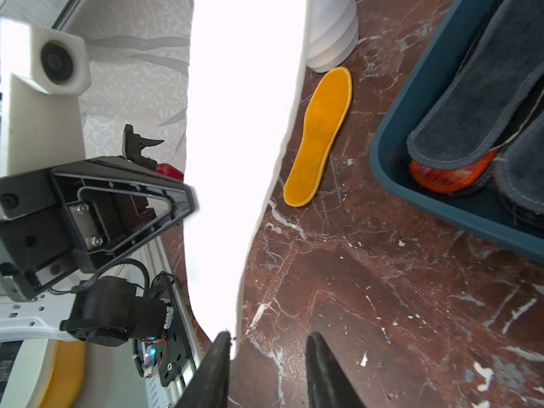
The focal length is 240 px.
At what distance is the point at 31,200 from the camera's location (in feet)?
0.40

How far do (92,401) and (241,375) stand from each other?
438mm

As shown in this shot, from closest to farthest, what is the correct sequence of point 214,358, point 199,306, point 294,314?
point 214,358 < point 199,306 < point 294,314

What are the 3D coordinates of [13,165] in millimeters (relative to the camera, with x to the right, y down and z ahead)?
(-136, -19, 121)

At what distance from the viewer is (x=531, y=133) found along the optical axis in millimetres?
184

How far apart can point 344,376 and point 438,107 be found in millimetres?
254

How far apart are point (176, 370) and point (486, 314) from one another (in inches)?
15.68

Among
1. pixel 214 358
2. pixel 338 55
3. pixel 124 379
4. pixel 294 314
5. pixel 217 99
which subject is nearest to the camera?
pixel 214 358

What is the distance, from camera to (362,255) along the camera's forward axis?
266 mm

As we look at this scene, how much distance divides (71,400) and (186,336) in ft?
1.23

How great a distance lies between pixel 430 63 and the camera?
0.23 meters

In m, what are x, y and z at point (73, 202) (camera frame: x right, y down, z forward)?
(-0.116, -0.001, 0.135)

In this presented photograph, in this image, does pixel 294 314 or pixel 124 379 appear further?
pixel 124 379

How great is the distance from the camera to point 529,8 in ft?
0.72

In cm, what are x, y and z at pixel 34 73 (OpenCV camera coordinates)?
(-12.5, -6.4, 12.1)

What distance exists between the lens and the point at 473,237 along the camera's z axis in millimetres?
213

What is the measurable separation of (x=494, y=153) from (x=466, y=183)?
0.03 metres

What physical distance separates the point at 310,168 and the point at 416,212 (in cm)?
15.2

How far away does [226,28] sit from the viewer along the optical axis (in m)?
0.10

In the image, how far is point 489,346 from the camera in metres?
0.18

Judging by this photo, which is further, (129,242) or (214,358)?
(129,242)

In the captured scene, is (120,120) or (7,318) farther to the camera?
(120,120)

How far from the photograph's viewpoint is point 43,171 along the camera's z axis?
128 mm
